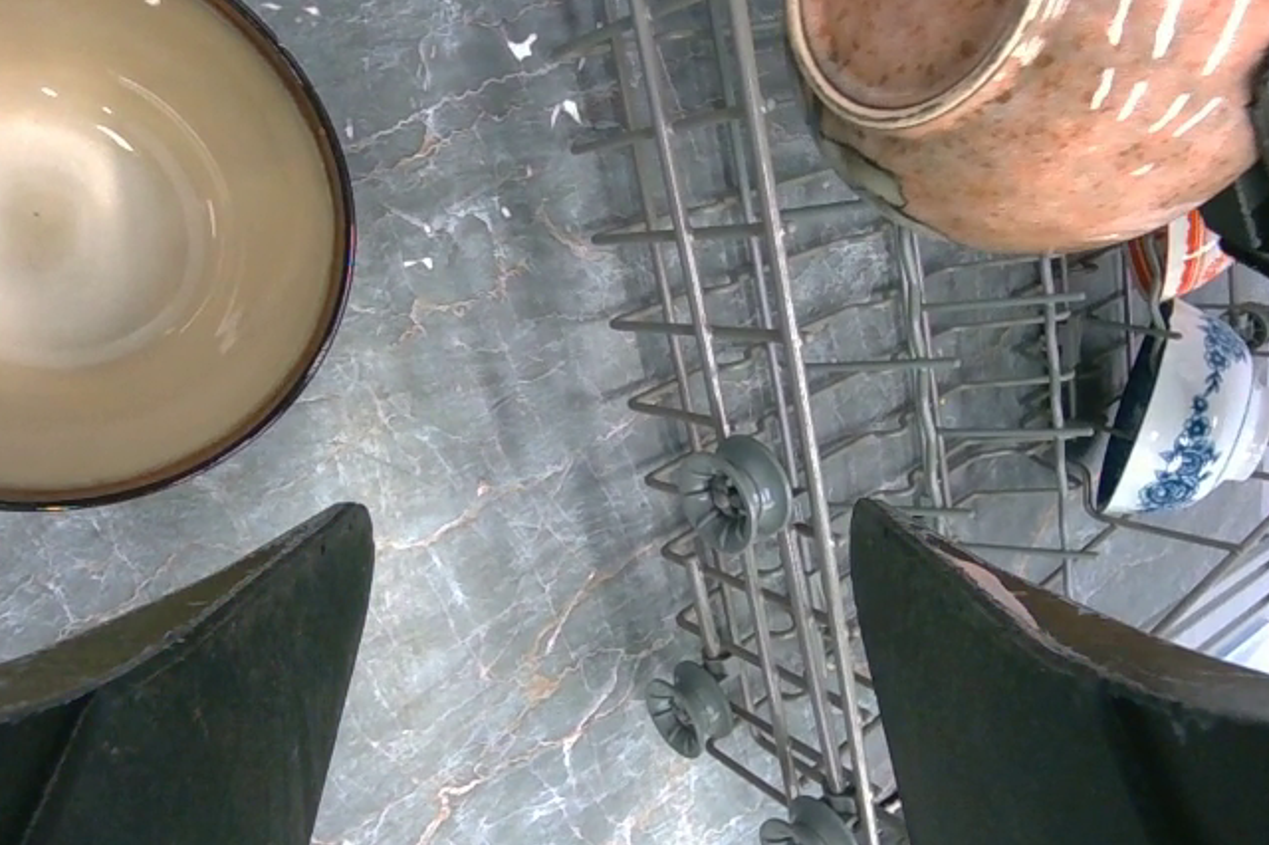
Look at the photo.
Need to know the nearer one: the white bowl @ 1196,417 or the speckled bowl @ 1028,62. speckled bowl
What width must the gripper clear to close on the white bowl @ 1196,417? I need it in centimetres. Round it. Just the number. 7
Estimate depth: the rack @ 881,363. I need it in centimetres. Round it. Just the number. 37
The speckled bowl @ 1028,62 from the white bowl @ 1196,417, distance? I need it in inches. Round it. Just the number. 12
